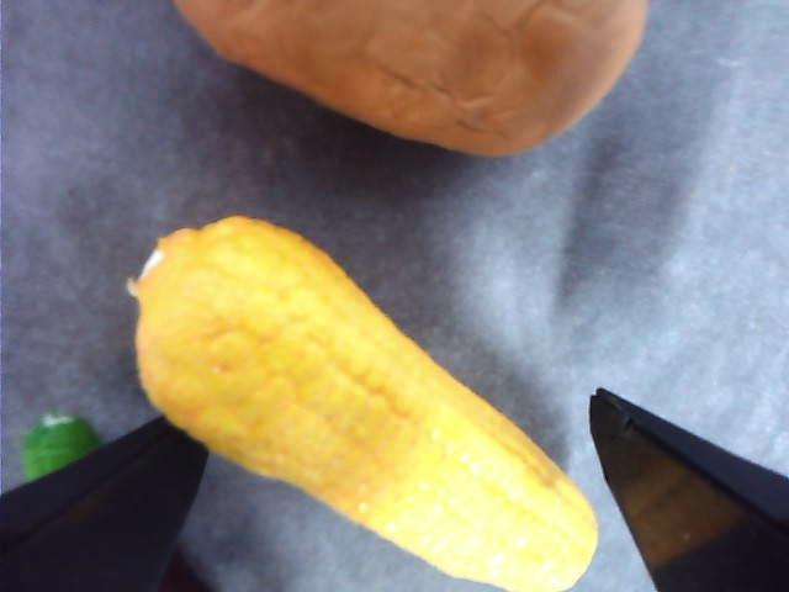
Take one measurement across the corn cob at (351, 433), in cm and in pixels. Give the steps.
Real span ~ 3.8 cm
Opposite edges: (309, 492), (415, 344)
Apparent span = sqrt((415 - 309)**2 + (492 - 344)**2) = 182 px
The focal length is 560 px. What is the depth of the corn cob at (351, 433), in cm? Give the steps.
Depth = focal length * real span / apparent span = 560 * 3.8 / 182 = 11.7 cm
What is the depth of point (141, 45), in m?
0.123
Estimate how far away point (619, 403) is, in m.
0.121
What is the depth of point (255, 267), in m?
0.105
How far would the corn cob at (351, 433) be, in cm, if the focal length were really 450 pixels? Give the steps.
Depth = focal length * real span / apparent span = 450 * 3.8 / 182 = 9.4 cm
